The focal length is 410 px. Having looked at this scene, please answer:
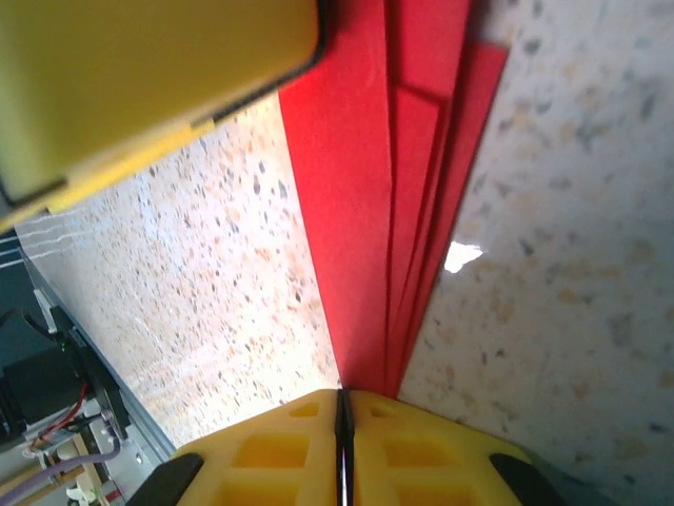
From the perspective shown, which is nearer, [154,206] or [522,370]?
[522,370]

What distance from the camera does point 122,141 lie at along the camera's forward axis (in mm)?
40

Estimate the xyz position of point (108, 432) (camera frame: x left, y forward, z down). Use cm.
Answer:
(26.2, 46.7, 20.0)

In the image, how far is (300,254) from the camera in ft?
0.300

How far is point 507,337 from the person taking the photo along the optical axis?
6.1cm

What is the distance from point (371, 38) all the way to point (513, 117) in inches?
0.88

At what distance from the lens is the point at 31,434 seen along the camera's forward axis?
378 millimetres

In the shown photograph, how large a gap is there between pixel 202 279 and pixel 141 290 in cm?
7.9

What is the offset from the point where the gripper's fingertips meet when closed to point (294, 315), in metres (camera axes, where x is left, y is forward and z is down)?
(0.012, 0.009, -0.020)

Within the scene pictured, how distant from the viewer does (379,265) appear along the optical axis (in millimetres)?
71

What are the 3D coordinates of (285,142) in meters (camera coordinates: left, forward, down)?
(0.011, 0.082, -0.023)

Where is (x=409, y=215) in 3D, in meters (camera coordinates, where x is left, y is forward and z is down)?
(-0.011, 0.063, -0.006)

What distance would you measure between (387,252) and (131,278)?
175 mm

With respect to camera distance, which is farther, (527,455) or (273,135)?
(273,135)

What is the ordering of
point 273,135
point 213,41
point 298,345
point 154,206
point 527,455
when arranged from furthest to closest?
point 154,206 > point 298,345 > point 273,135 > point 527,455 > point 213,41

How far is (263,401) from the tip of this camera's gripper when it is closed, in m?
0.050

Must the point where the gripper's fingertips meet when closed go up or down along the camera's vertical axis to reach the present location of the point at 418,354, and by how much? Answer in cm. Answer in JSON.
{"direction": "up", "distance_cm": 1.7}

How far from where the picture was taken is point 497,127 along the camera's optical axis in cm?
5.2

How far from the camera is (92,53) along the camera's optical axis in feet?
0.118

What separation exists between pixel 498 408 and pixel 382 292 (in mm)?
26

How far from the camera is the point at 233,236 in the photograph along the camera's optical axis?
0.367 feet

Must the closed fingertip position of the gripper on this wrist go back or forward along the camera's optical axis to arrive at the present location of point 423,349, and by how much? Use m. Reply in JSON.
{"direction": "back", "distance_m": 0.019}

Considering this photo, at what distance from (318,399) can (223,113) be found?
57 millimetres

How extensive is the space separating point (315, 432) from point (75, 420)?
480mm

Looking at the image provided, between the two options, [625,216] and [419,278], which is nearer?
[625,216]

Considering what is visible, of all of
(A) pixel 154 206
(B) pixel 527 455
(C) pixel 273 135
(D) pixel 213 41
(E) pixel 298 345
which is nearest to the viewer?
(D) pixel 213 41

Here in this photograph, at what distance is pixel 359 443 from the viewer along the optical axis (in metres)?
0.066
